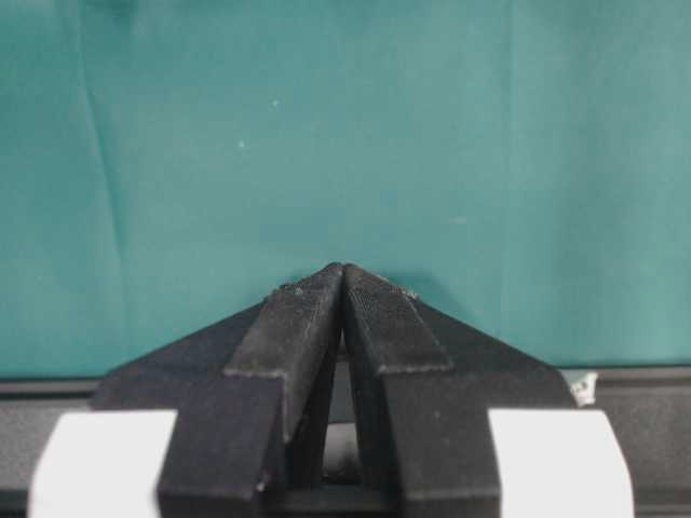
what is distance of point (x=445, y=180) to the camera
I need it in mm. About 386 mm.
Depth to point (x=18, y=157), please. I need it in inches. About 15.2 in.
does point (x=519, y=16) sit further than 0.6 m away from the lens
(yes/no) No.
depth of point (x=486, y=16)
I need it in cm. About 35.9 cm.
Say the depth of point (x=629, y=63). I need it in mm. About 365 mm.
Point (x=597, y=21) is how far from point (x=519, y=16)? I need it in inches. About 1.6 in.
